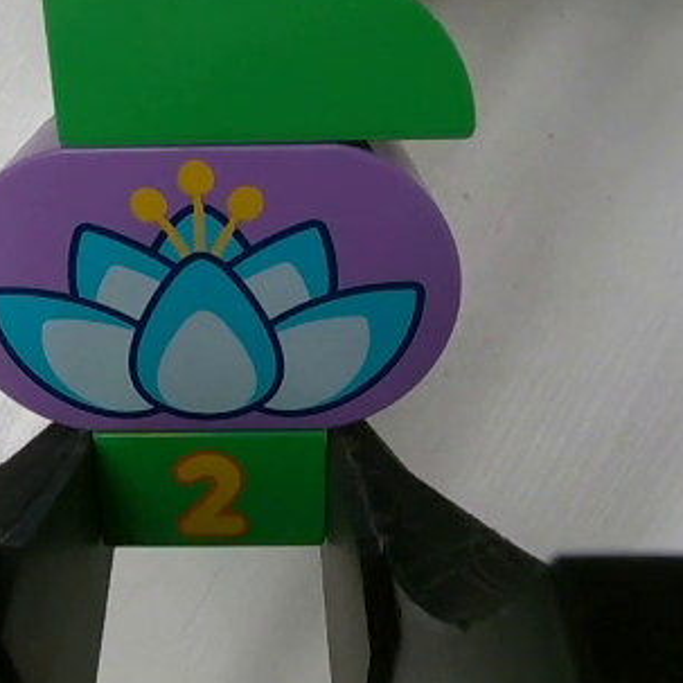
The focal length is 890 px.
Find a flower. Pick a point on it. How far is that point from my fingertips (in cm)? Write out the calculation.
Where the fingertips would meet: at (219, 419), depth ≈ 14.9 cm
Flower: at (201, 323), depth ≈ 11.1 cm
Forward = object depth − fingertip depth = 11.1 − 14.9 = -3.8 cm
Right of the fingertips ≈ -0.1 cm
Down from the fingertips ≈ -1.6 cm
Total distance = √(forward² + right² + down²) = √((-3.8)² + (-0.1)² + (-1.6)²) = 4.1 cm
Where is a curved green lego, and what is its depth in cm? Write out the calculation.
Pixel: (240, 52)
Edges: (51, 59), (457, 50)
Span in pixels = √((457 − 51)² + (59 − 50)²) = 406 px
Actual span ≈ 4.5 cm
Depth = focal length × actual span / span in pixels = 890 × 4.5 / 406 = 9.9 cm
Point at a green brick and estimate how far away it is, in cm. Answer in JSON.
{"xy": [194, 490], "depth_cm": 12.5}
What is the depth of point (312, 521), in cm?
13.0
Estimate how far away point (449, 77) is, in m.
0.099
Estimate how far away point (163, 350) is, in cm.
11.3
